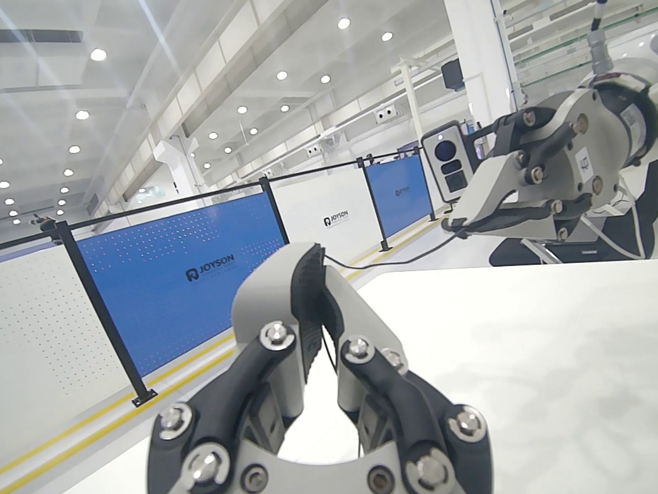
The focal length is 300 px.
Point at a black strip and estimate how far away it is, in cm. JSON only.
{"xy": [63, 230], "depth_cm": 158.9}
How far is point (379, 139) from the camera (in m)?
6.007
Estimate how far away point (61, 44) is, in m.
3.804
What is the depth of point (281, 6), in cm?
419.9
